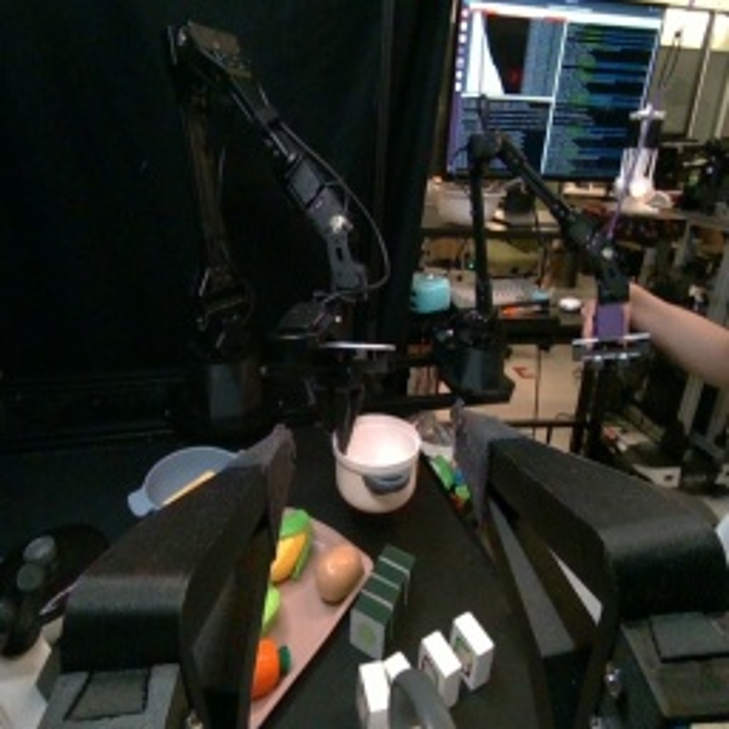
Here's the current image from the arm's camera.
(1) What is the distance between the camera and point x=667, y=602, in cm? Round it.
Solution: The camera is 7 centimeters from point x=667, y=602.
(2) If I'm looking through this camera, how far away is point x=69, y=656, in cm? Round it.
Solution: Point x=69, y=656 sits about 7 centimeters away.
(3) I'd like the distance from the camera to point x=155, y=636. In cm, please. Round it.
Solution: Maybe 7 centimeters.
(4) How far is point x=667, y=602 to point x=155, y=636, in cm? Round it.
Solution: Estimated: 8 centimeters.
